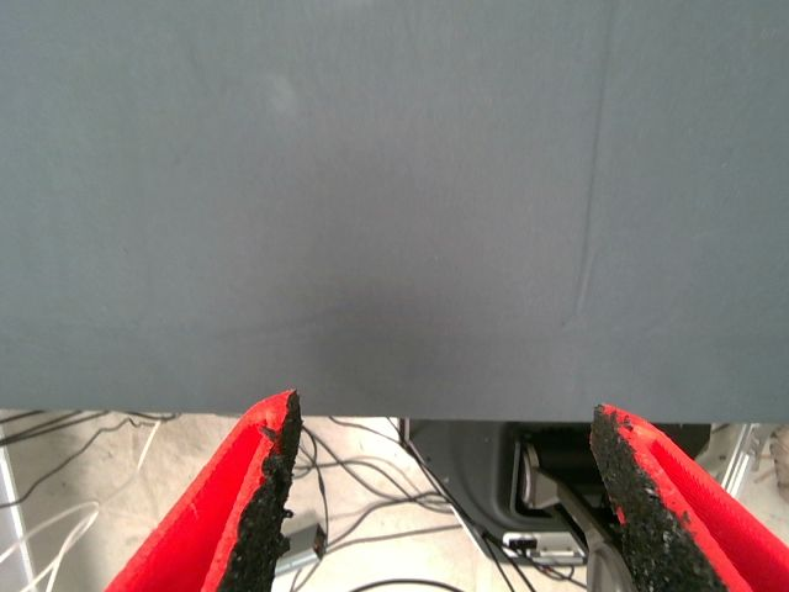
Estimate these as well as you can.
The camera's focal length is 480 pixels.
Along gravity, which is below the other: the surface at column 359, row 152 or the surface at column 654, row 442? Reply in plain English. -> The surface at column 359, row 152 is lower.
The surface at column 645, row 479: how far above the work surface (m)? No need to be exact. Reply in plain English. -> Its height is 0.21 m.
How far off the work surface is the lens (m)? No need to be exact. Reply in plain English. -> The camera is at 0.27 m.
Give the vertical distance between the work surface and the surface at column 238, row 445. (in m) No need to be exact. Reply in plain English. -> It's 0.20 m up.
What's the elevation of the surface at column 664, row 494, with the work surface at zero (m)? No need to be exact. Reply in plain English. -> It's 0.21 m up.
